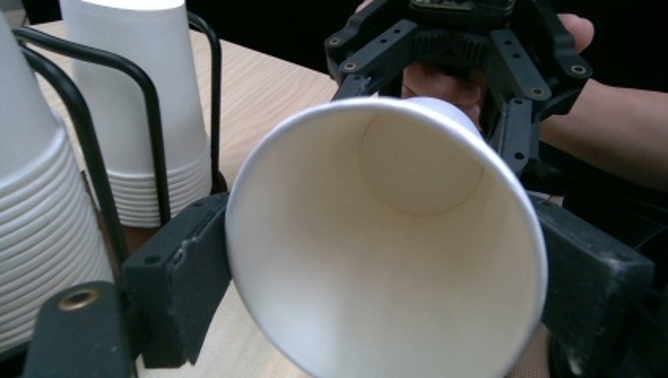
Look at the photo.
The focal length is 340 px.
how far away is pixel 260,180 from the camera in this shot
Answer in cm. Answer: 8.0 cm.
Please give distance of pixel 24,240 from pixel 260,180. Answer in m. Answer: 0.101 m.
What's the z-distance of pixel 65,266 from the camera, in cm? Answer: 14.0 cm.
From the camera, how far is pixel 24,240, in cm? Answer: 11.9 cm.
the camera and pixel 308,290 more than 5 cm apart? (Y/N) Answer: Y.
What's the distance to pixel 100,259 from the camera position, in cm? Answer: 16.6 cm.
